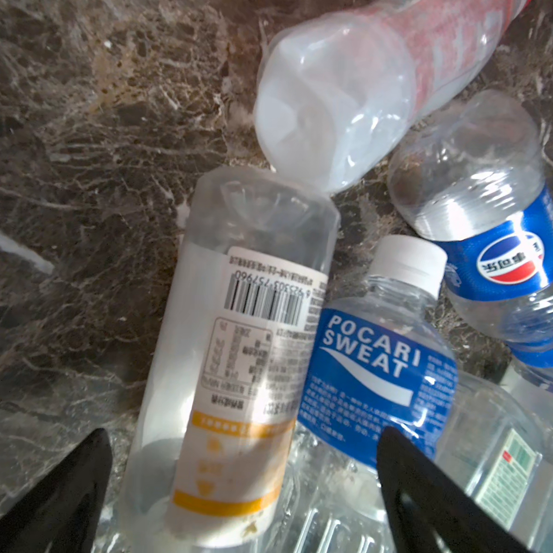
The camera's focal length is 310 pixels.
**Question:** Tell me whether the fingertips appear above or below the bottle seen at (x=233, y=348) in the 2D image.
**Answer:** Below.

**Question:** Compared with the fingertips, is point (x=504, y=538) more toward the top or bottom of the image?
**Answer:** Bottom.

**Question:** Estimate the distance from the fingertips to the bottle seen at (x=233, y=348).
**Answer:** ~2.8 cm.

